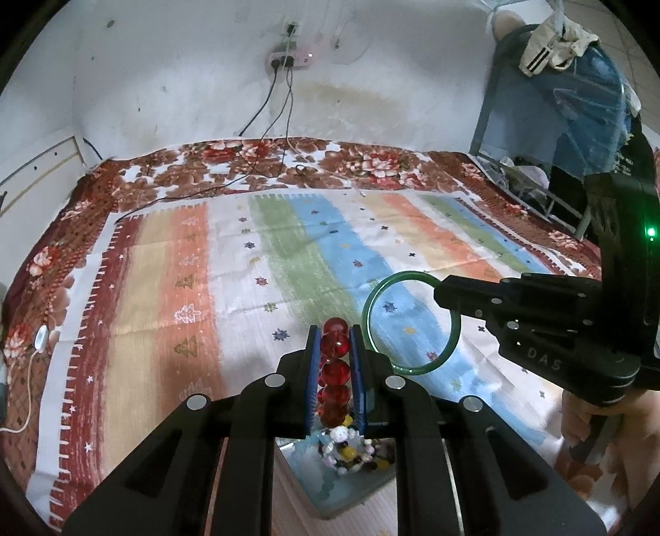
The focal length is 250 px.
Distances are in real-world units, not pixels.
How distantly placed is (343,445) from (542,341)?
0.231 m

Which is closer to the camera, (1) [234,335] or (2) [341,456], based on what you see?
(2) [341,456]

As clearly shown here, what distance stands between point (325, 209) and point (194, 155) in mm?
617

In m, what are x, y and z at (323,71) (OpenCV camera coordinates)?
(-0.047, -0.862, 0.838)

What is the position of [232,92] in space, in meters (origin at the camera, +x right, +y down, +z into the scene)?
(-0.413, -0.734, 0.781)

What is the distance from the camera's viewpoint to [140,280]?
14.45 inches

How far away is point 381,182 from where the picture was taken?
3.126 ft

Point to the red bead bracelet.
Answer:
(335, 373)

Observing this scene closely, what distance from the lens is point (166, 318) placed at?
12.59 inches

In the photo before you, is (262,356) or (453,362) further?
(453,362)

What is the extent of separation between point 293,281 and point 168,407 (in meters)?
0.289

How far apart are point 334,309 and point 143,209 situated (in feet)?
1.981

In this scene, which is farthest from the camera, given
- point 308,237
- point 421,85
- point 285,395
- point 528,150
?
point 528,150

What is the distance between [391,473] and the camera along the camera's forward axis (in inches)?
8.05

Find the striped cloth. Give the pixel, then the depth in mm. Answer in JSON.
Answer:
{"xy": [256, 264], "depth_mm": 454}

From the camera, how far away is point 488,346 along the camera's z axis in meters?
0.367

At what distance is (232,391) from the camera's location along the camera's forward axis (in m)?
0.261

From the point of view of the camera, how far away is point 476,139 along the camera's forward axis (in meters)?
1.277

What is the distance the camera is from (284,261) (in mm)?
477
